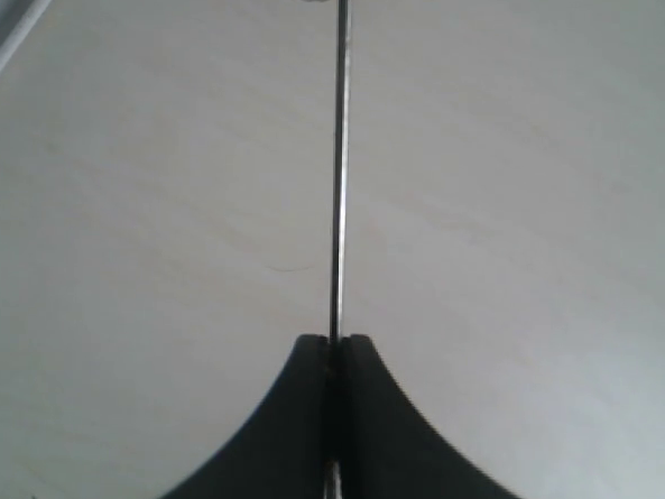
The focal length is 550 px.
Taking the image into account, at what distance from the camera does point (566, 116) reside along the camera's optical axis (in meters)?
0.41

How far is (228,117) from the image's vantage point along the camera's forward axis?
33.5 cm

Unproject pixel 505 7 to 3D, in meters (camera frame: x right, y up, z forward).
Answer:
(0.131, 0.184, 0.414)

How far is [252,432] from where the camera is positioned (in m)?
0.08

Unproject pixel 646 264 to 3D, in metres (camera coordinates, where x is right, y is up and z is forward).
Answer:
(0.233, -0.010, 0.415)

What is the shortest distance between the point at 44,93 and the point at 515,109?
309 mm

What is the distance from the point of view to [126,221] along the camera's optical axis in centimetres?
30.8

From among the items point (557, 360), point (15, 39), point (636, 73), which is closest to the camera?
point (15, 39)

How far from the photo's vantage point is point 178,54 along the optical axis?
1.086 ft

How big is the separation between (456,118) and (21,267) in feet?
0.93

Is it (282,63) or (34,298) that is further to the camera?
(282,63)

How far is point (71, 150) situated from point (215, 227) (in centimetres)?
8.8

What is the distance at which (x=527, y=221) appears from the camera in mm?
389

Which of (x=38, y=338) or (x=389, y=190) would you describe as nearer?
(x=38, y=338)

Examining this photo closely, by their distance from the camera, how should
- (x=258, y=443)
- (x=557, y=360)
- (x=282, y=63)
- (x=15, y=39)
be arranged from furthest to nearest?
(x=557, y=360) → (x=282, y=63) → (x=15, y=39) → (x=258, y=443)

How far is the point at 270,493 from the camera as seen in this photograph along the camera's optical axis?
0.213 feet

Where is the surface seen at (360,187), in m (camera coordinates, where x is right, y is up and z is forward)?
(0.018, 0.040, 0.355)

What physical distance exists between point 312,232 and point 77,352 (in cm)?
14.4

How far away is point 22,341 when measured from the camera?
28.4 cm

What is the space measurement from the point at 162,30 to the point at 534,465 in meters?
0.36

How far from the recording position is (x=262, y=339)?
1.053 ft

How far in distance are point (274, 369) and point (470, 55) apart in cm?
26.0

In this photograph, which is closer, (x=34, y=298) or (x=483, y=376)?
(x=34, y=298)
